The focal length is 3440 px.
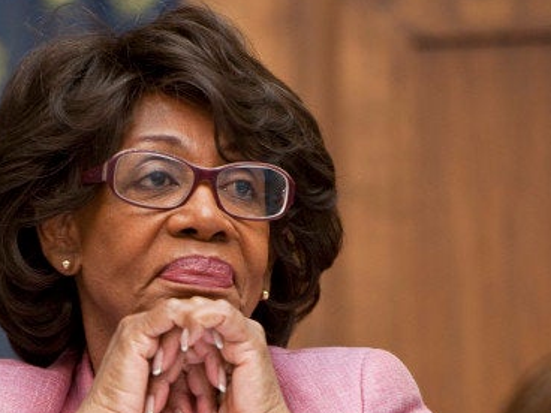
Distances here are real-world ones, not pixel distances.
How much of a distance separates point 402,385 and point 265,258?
248 millimetres

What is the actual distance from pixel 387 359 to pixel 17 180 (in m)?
0.54

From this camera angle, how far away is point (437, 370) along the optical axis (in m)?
7.16

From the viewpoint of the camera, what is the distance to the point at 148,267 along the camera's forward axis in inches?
168

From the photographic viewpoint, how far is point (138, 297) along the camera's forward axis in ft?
14.1

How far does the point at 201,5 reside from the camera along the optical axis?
487 cm

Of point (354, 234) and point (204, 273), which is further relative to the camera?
point (354, 234)

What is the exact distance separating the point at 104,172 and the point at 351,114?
2.98m

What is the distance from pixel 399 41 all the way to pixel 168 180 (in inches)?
122

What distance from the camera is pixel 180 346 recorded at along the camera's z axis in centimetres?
416

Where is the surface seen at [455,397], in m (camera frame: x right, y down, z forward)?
(0.37, 0.40, 7.13)

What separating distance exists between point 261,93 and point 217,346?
1.50 ft

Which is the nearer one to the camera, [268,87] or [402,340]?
[268,87]

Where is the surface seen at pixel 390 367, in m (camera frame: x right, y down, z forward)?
(0.15, 0.21, 4.47)

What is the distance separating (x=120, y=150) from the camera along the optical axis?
14.2 feet

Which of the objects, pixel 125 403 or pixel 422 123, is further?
pixel 422 123

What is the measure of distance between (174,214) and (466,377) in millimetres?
3002

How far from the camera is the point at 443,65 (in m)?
7.24

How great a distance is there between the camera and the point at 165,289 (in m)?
4.22

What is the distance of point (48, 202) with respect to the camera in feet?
14.4

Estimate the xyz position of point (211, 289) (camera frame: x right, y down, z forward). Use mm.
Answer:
(-78, 102, 4216)
